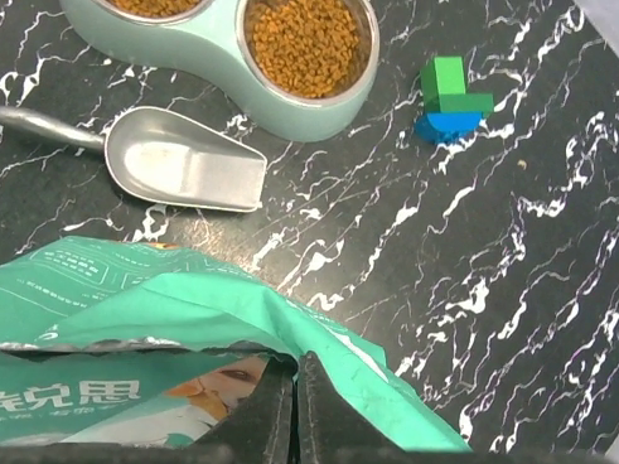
The metal scoop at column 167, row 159 lies ahead of the gripper tips, along the gripper axis, by 12.0 inches.
The lateral offset of the pale green double bowl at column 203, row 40 from the gripper fingertips is 3.4 inches left.
The left/right displacement of the metal scoop relative to the tool tip is 4.9 inches left.
